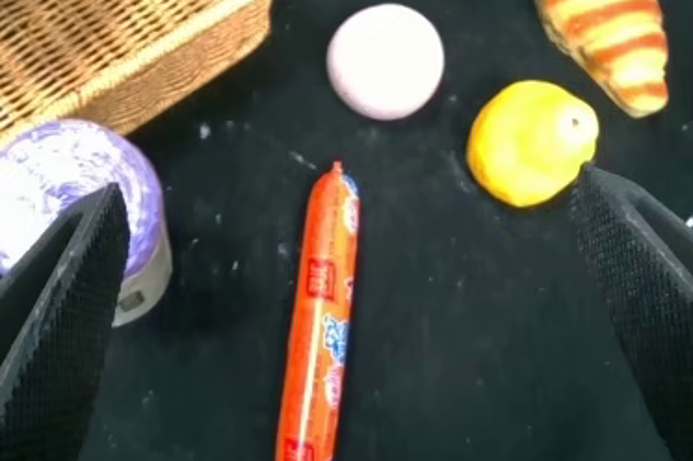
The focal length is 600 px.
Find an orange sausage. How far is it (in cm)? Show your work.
Position in the image: (305, 441)
Edges: (290, 331), (345, 338)
Span in pixels = sqrt((345 - 290)^2 + (338 - 331)^2) = 55 px
True span ≈ 2.8 cm
Distance from the camera = focal length * true span / span in pixels = 600 * 2.8 / 55 = 30.5 cm
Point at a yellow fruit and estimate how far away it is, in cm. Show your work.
Position in the image: (532, 134)
Edges: (484, 187), (575, 97)
Span in pixels = sqrt((575 - 484)^2 + (187 - 97)^2) = 128 px
True span ≈ 7.1 cm
Distance from the camera = focal length * true span / span in pixels = 600 * 7.1 / 128 = 33.3 cm
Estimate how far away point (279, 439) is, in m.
0.292
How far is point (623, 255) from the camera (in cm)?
10.9
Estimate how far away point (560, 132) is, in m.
0.311
